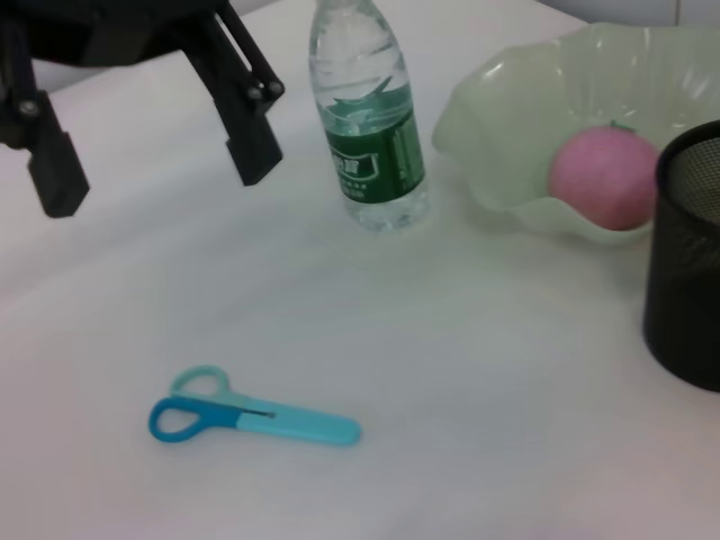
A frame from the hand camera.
quick check: pixel x=684, y=507 or pixel x=59, y=106 closer to cam?
pixel x=684, y=507

Pixel x=209, y=61 and pixel x=587, y=278: which of them is farther from the lens?
pixel x=587, y=278

distance from camera to pixel x=108, y=511, in millimeters?
354 millimeters

How far off is pixel x=531, y=443 from whoever took this picture, in millimeters?
332 millimeters

Checking: how far is pixel x=412, y=402 from my camera right now, in millimeters?
364 millimeters

